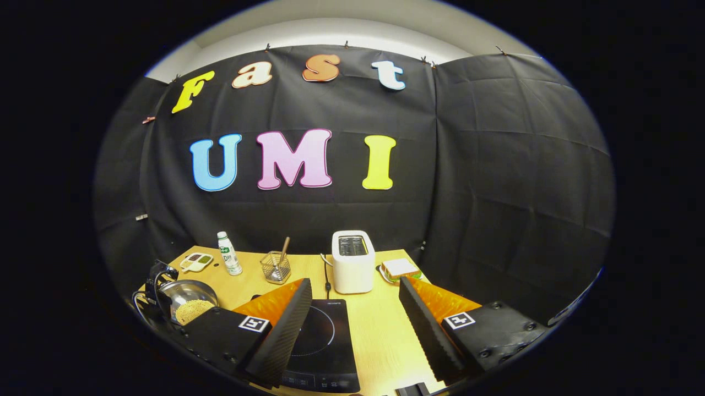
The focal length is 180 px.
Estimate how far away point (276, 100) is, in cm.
68.5
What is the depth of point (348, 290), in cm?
48.6
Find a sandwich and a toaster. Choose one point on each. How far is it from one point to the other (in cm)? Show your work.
Sandwich: pixel (399, 269), depth ≈ 55.6 cm
Toaster: pixel (352, 261), depth ≈ 46.6 cm
Difference in the image plane ≈ 17.9 cm
Depth difference = 55.6 - 46.6 = 9.0 cm
Distance = √(difference in the image plane² + depth difference²) = √(17.9² + 9.0²) = 20.0 cm
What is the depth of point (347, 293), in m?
0.493
